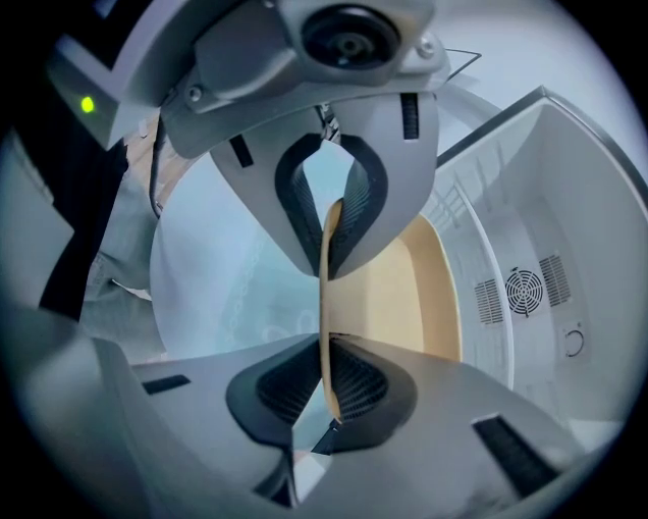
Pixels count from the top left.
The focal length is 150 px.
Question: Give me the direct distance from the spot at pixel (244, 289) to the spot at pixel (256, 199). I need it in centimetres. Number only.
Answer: 19.2

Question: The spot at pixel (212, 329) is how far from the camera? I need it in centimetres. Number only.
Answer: 18.5

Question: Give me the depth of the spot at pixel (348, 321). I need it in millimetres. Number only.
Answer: 126

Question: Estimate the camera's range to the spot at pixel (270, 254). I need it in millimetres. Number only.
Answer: 267

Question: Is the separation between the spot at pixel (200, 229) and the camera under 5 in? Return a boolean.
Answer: False

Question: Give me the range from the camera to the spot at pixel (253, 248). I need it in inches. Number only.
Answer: 10.0

